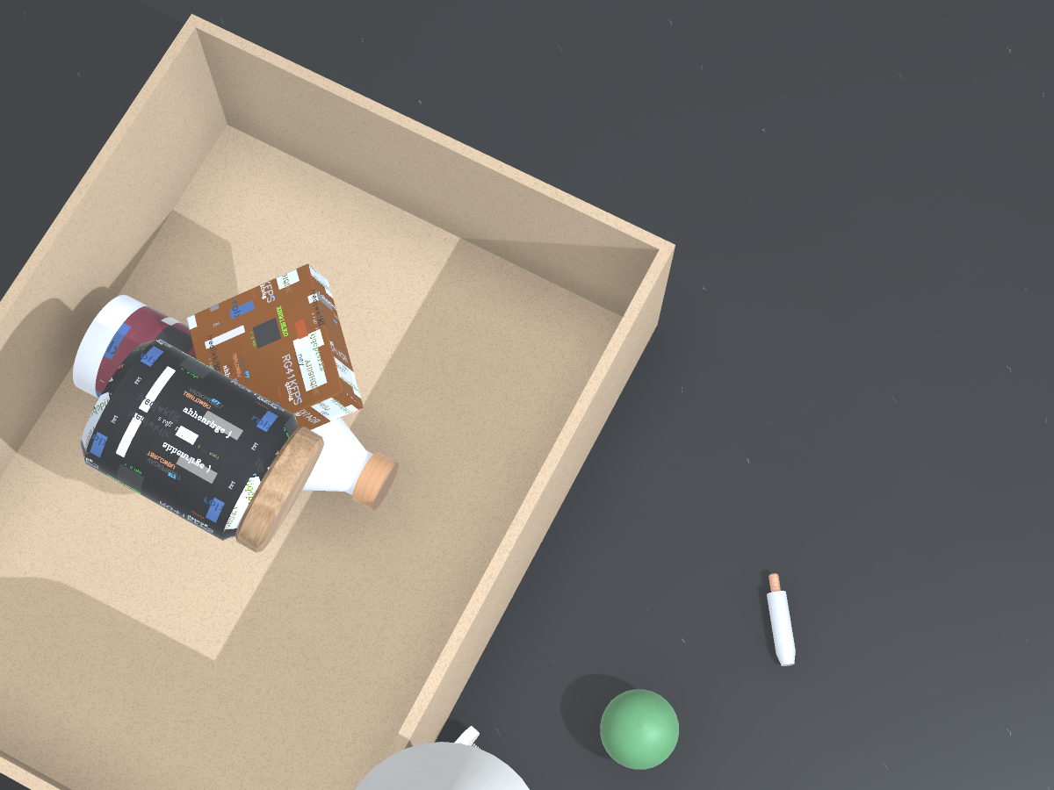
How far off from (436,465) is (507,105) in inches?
9.37

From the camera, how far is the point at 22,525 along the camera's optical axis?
100.8 cm

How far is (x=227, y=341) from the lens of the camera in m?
0.96

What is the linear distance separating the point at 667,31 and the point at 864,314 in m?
0.22

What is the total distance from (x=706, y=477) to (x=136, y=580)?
0.33 m

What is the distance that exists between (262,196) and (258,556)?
0.23m

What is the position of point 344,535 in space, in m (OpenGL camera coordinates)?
(-0.104, -0.080, -1.008)

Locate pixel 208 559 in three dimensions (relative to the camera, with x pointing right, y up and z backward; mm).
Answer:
(-181, -94, -1003)

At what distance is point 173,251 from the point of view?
1063 millimetres

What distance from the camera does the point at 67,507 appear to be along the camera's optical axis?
1012mm

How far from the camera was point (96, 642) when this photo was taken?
98.7 centimetres

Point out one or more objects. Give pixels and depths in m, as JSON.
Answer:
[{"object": "ball", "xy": [639, 729], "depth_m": 0.936}, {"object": "box", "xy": [283, 346], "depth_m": 0.944}]

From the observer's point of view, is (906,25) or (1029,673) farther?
(906,25)

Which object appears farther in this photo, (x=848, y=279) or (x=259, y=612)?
(x=848, y=279)

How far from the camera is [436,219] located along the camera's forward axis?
105.9cm

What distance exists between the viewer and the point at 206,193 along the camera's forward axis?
1.07 meters

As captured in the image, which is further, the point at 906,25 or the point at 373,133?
the point at 906,25

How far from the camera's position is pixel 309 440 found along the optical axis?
88.7cm
